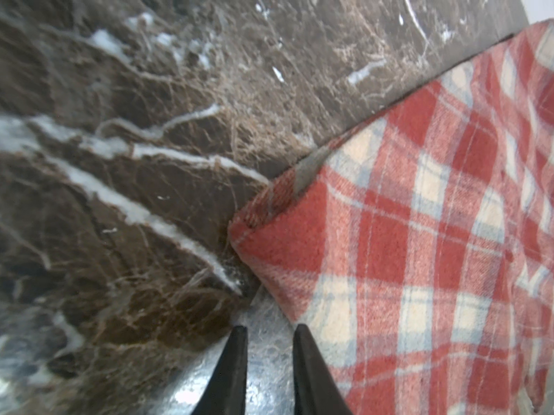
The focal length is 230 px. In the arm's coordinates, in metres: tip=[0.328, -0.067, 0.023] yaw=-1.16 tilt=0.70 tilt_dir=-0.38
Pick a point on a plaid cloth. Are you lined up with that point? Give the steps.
Plaid cloth: pixel (402, 241)
Going straight down, the gripper lands at: (249, 325)
Offset right in the picture ≈ 0.106 m
Offset up in the picture ≈ 0.030 m
Picture right, in the arm's axes = (cos(yaw), sin(yaw)) = (cos(-1.16), sin(-1.16)) = (0.399, -0.917)
Picture up, in the arm's axes = (-sin(yaw), cos(yaw)) = (0.917, 0.399)
Move = offset right × picture right + offset up × picture up = 0.106 × (0.399, -0.917) + 0.030 × (0.917, 0.399) = (0.070, -0.085) m
Goal = tip + move = (0.328, -0.067) + (0.070, -0.085) = (0.398, -0.152) m
Length of the move = √(0.070² + (-0.085)²) = 0.110 m
Lined up (within 0.02 m)? 0.110 ≥ 0.02, so no
